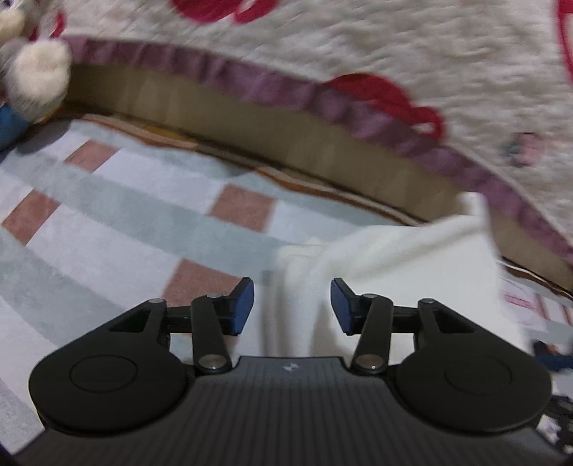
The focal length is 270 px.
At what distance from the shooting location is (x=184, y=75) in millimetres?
324

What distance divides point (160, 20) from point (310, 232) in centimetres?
37.7

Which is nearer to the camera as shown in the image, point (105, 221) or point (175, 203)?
point (105, 221)

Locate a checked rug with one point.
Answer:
(107, 229)

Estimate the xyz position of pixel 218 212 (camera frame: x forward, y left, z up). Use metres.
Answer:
(0.300, 0.080, 0.012)

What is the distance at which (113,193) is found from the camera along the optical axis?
0.268m

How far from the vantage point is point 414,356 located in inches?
2.44

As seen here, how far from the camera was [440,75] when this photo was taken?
0.264 meters

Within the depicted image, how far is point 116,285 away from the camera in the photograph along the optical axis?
0.200 m

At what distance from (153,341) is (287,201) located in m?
0.292

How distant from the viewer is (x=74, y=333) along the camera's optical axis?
155mm

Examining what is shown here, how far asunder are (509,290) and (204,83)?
618 mm

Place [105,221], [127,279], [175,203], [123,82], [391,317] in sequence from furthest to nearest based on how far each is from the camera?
[123,82]
[175,203]
[105,221]
[127,279]
[391,317]

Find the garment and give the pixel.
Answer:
(394,258)

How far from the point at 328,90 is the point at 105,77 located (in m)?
0.391

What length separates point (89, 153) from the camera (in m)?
0.300

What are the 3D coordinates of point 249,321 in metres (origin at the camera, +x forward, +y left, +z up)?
(0.222, 0.035, -0.086)

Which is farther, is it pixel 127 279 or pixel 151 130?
pixel 151 130

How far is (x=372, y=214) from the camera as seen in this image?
1.259ft
